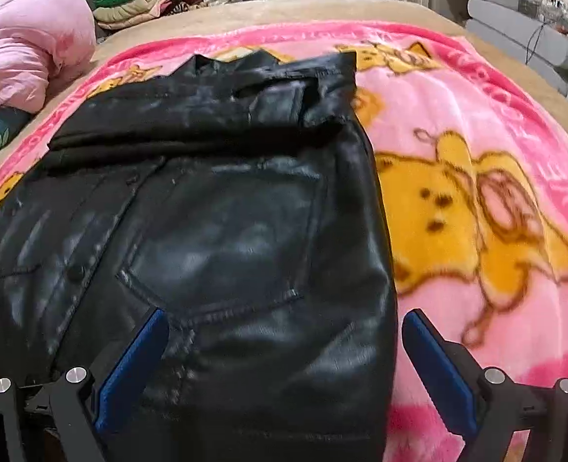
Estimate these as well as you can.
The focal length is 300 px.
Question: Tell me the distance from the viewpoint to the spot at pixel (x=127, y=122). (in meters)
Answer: around 0.306 meters

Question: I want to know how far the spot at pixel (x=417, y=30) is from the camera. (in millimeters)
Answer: around 556 millimeters

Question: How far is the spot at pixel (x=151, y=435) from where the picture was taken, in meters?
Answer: around 0.118 meters

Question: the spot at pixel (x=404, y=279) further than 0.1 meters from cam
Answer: yes

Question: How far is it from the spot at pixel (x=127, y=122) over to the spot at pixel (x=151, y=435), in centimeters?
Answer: around 32.2 centimeters

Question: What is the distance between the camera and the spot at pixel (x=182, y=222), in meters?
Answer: around 0.217 meters

